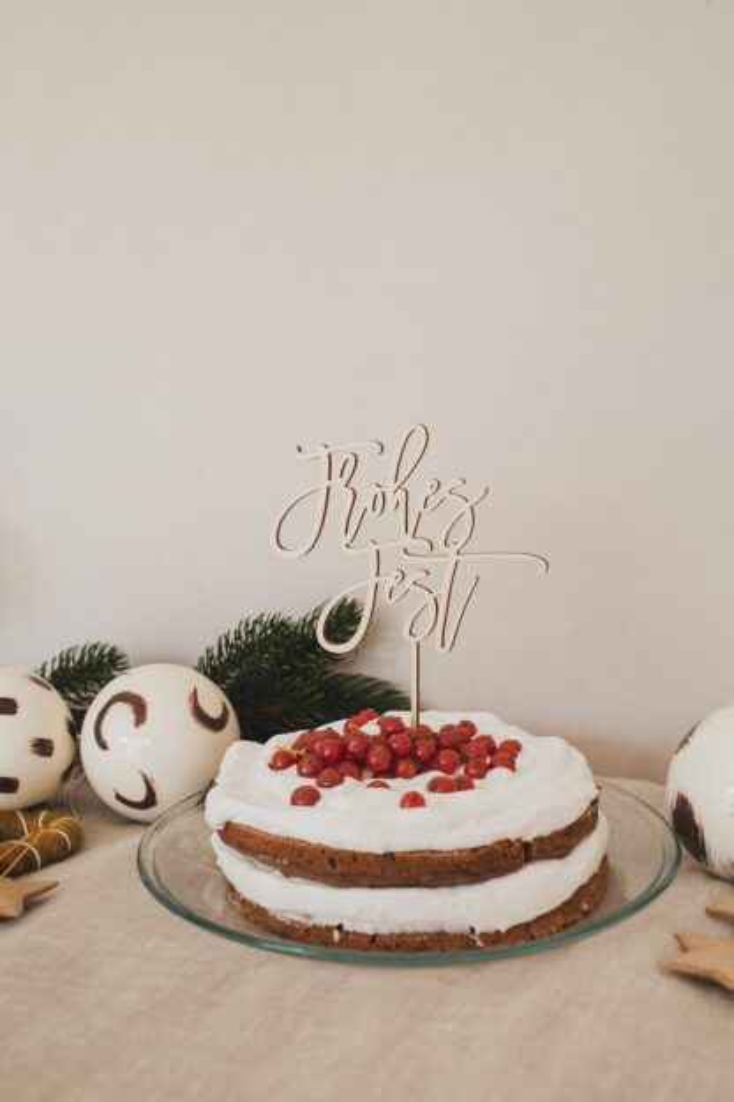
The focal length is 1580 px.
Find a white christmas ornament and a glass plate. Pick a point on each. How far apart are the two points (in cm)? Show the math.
White christmas ornament: pixel (156, 739), depth ≈ 99.3 cm
Glass plate: pixel (212, 908), depth ≈ 85.9 cm
Offset in the image plane ≈ 9.0 cm
Depth offset = 99.3 - 85.9 = 13.4 cm
Total distance = √(offset in the image plane² + depth offset²) = √(9.0² + 13.4²) = 16.1 cm
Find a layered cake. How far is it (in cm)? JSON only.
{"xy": [408, 832], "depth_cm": 82.1}
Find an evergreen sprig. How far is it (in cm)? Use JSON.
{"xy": [292, 673], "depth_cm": 110.3}
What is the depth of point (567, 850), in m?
0.850
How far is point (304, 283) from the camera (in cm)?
111.4
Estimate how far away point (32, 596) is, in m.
1.225
